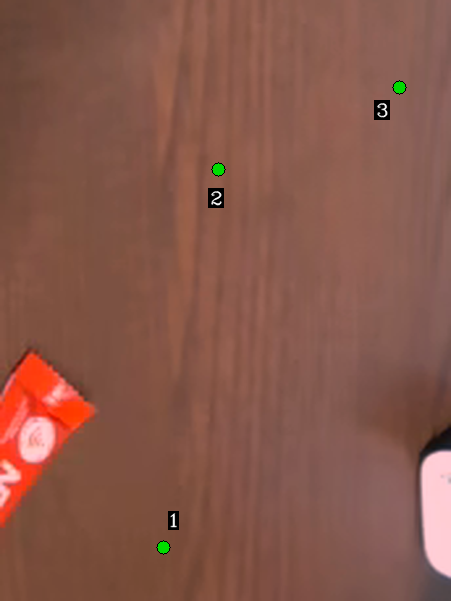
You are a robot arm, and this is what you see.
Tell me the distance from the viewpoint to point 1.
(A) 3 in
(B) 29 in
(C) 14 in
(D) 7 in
(C)
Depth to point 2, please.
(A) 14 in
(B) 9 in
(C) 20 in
(A)
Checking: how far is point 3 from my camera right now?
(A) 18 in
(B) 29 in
(A)
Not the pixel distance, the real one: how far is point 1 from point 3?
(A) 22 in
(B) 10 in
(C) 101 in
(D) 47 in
(B)
